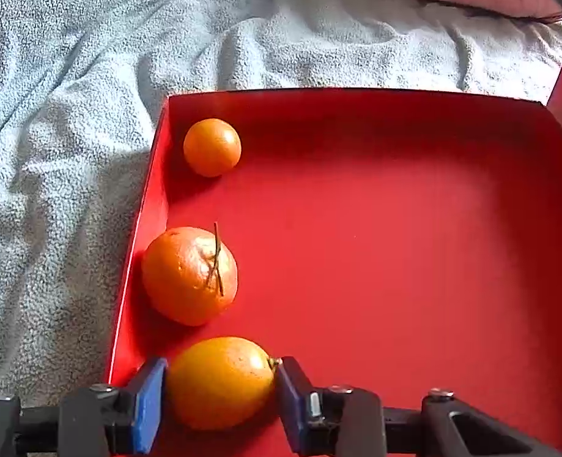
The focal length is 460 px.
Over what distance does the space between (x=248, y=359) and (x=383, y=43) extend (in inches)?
12.59

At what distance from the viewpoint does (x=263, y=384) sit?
0.136 metres

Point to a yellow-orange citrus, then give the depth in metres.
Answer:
(222, 381), 0.131 metres

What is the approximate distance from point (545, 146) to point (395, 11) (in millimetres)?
268

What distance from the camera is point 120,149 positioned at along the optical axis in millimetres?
262

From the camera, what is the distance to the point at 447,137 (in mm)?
273

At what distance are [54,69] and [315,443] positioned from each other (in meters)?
0.364

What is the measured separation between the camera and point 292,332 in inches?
7.17

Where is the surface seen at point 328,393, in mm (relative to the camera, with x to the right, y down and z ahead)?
(13, 42, 113)

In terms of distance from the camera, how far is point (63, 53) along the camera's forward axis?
1.162 feet

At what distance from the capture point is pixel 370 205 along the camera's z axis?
232mm

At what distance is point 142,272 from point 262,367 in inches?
2.47

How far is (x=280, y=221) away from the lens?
0.223 m

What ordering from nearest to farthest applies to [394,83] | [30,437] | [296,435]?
[30,437]
[296,435]
[394,83]

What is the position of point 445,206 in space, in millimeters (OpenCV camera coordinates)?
(88, -13, 234)

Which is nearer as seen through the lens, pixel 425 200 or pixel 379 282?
pixel 379 282

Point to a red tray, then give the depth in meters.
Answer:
(409,243), 0.217 meters

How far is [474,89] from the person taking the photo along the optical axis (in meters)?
0.346

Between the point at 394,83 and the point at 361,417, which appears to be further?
the point at 394,83
